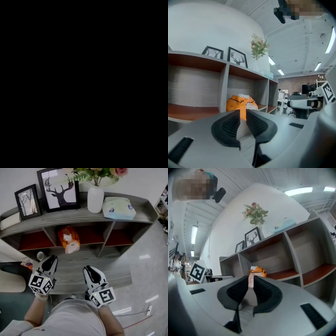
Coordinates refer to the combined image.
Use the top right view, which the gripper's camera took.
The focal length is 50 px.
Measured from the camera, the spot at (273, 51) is 214.0 centimetres away.
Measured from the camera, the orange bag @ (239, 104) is 19.8 centimetres away.
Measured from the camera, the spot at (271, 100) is 58.9 centimetres away.
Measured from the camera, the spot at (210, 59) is 11.5 centimetres away.
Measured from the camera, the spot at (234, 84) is 31.3 centimetres away.
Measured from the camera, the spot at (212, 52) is 19.3 centimetres away.
